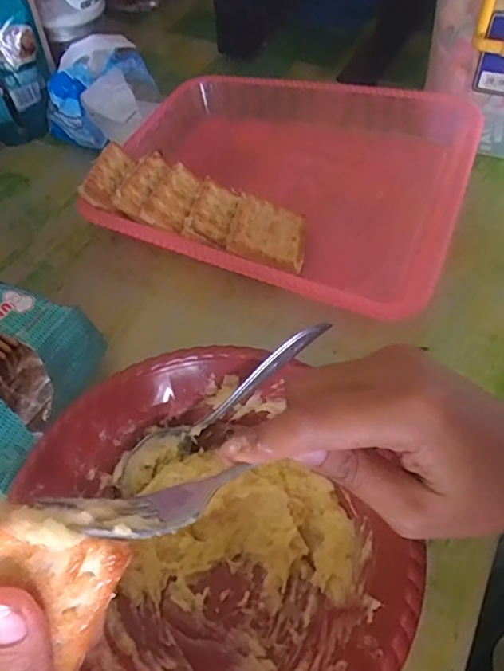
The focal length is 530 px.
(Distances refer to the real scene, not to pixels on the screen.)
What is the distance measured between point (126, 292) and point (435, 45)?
1.197ft

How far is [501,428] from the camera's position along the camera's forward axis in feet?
0.718

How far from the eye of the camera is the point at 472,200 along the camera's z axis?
509 millimetres

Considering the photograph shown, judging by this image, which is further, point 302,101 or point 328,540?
point 302,101

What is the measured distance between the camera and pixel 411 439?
194 mm

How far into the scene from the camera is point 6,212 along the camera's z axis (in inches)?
20.92

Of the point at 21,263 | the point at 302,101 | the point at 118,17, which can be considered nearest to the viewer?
the point at 21,263

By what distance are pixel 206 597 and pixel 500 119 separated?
1.598 feet

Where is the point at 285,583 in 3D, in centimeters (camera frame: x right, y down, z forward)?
(2.0, 14.8, 31.2)

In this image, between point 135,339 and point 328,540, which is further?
point 135,339

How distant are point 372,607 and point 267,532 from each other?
0.263ft

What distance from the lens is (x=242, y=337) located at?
17.10 inches

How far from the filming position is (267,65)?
2.243ft

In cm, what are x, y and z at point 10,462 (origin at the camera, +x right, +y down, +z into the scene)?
(-14.8, 7.8, 32.3)

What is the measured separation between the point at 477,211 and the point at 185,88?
0.335 meters

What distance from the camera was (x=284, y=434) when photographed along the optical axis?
199 millimetres

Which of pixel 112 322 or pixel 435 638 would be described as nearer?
pixel 435 638

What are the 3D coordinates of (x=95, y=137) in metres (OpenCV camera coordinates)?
(-0.163, -0.206, 0.545)

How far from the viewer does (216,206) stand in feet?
1.517

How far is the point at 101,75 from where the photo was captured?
549 millimetres

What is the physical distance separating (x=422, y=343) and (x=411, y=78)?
0.363 m

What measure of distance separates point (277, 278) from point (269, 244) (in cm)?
4.5

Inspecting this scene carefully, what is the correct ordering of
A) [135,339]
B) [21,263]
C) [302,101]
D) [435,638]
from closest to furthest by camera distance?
[435,638] < [135,339] < [21,263] < [302,101]
